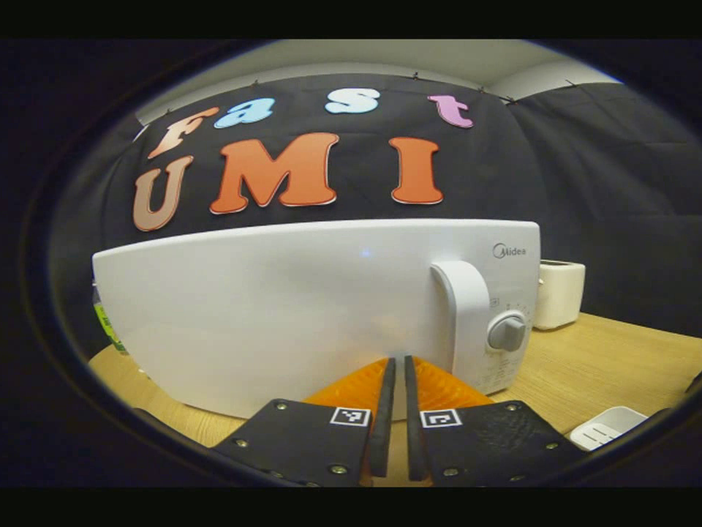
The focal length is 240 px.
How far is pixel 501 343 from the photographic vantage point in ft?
0.514

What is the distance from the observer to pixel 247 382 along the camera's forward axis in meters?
0.152

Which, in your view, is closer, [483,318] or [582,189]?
[483,318]

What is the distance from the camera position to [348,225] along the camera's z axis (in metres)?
0.141

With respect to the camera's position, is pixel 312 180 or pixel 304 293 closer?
pixel 304 293

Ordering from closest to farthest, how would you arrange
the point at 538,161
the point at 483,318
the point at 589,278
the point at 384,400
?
the point at 384,400
the point at 483,318
the point at 589,278
the point at 538,161

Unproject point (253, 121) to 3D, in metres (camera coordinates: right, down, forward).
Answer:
(-0.395, -0.586, 0.663)

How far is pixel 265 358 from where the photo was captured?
149 millimetres

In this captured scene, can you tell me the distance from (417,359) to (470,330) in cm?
4.2

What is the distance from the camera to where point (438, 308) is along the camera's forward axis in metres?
0.148

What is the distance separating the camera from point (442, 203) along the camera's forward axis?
0.778 meters

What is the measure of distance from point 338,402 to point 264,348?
0.264 ft

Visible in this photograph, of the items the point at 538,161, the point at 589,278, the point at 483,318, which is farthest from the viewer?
the point at 538,161

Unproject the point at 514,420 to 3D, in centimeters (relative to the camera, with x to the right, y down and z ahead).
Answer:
(5.4, 6.4, 4.9)

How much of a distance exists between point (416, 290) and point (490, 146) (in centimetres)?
107.1

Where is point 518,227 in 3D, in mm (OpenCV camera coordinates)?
(133, -35, 150)

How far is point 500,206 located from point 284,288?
0.985 metres

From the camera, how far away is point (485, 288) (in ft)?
0.413

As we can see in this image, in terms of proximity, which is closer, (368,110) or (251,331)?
(251,331)

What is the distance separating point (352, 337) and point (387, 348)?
2.6 centimetres

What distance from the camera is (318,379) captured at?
0.493 ft

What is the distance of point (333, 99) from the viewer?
706 millimetres

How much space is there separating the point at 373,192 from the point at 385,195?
0.041 metres
